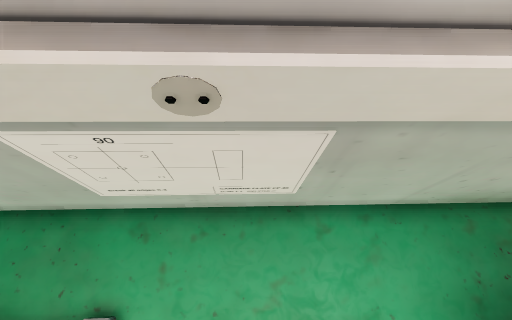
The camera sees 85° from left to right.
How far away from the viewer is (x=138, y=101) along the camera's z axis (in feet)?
0.511

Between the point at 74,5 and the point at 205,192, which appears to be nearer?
the point at 74,5

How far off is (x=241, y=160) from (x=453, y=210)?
47.1 cm

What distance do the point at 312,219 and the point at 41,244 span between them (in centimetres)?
47.9

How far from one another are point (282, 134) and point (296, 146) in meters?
0.031

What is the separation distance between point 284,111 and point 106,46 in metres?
0.097

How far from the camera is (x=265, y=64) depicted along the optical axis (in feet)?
0.432

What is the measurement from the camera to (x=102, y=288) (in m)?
0.465

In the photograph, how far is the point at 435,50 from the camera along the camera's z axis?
0.442 feet

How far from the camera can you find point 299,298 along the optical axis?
473 millimetres

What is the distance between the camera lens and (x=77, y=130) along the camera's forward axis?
0.236m

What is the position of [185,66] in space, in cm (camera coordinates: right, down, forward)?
(-3.3, -4.3, 13.1)

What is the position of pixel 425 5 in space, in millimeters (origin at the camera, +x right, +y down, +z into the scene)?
(80, -73, 133)

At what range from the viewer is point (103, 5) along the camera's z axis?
12.8 centimetres

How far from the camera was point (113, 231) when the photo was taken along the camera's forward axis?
49.9 centimetres

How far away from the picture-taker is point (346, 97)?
0.517 ft

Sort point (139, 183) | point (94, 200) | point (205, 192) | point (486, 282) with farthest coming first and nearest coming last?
point (486, 282) > point (94, 200) > point (205, 192) > point (139, 183)

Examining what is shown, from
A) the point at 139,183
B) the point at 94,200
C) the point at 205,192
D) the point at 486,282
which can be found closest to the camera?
the point at 139,183

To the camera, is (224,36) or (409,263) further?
(409,263)

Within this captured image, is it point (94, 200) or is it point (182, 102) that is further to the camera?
point (94, 200)

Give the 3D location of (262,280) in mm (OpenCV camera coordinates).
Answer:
(11, 206, 480)

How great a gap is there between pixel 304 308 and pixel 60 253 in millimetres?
425

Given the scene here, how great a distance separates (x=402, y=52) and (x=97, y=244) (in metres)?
0.535
